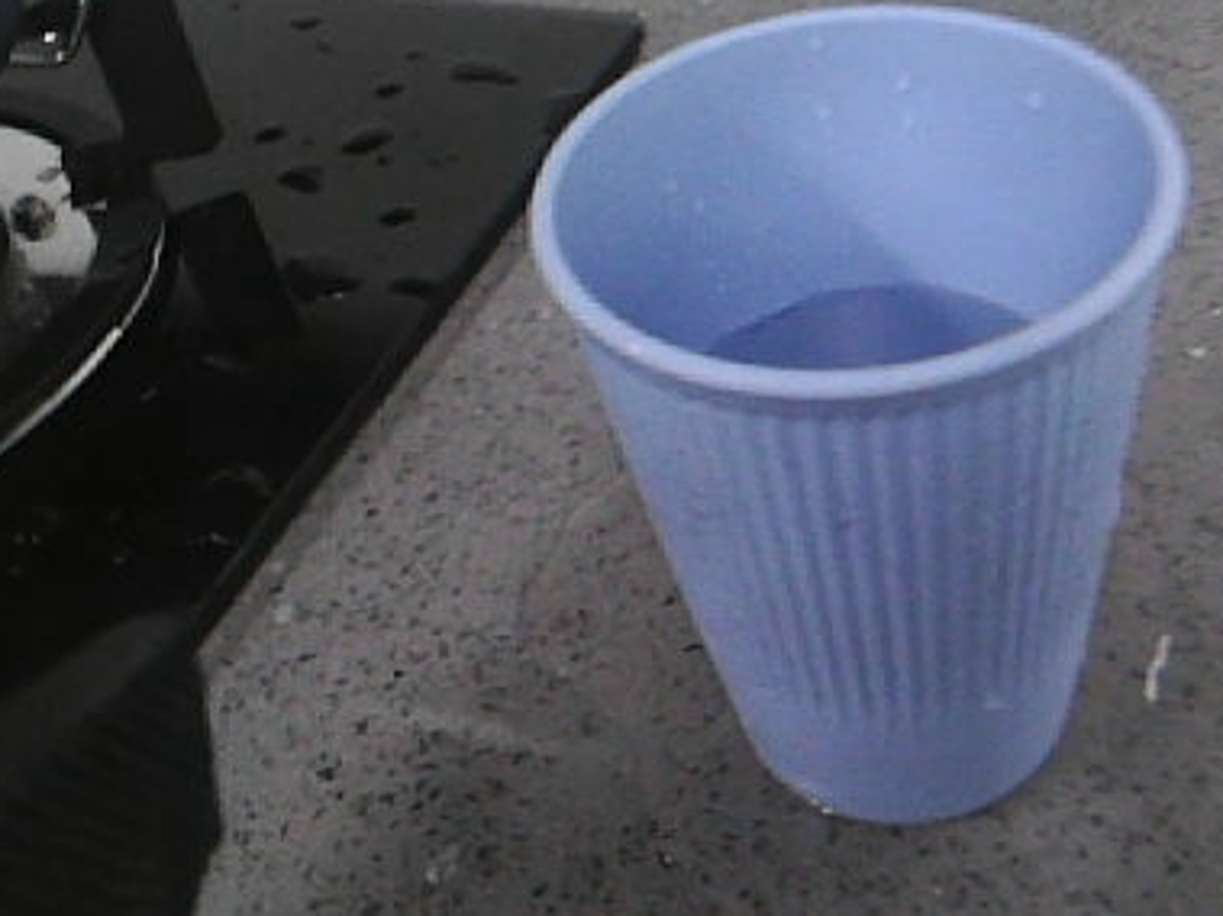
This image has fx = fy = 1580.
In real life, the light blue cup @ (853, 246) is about 112 mm long.
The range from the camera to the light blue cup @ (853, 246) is 241 mm.
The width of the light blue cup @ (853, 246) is 70 mm.
